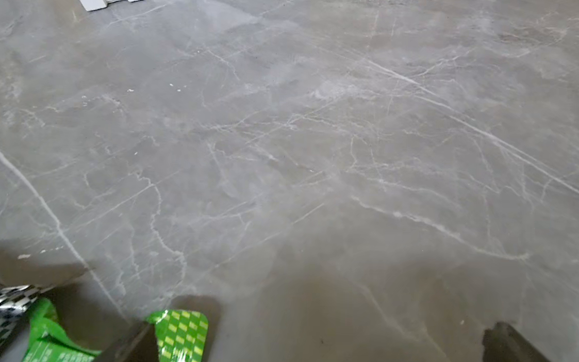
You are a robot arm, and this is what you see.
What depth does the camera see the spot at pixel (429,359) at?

Maybe 14.5 centimetres.

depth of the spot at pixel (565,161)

18.2 centimetres or so.

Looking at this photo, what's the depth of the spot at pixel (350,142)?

About 20.6 centimetres.

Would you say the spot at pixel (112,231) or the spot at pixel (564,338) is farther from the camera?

The spot at pixel (112,231), I'd say.

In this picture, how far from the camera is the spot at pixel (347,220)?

I'd estimate 18.1 centimetres.

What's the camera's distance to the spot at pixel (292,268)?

The spot at pixel (292,268) sits about 17.1 centimetres away.

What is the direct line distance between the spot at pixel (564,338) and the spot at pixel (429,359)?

Around 5.6 centimetres.

